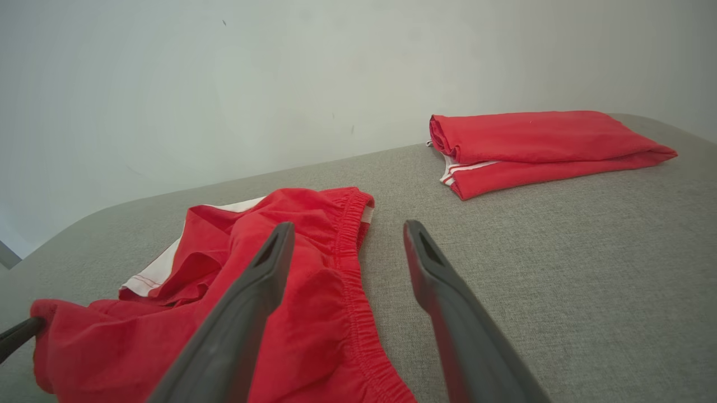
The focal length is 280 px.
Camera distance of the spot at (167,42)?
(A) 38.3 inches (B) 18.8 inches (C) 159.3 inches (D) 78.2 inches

(B)

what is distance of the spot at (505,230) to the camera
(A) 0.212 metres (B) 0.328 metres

(A)

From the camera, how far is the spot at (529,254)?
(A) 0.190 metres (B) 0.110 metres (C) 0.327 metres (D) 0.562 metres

(A)

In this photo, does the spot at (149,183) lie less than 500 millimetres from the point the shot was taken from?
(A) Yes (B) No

(B)

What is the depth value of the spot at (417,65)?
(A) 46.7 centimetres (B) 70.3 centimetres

(A)

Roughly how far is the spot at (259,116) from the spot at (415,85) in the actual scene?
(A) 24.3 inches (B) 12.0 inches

(B)

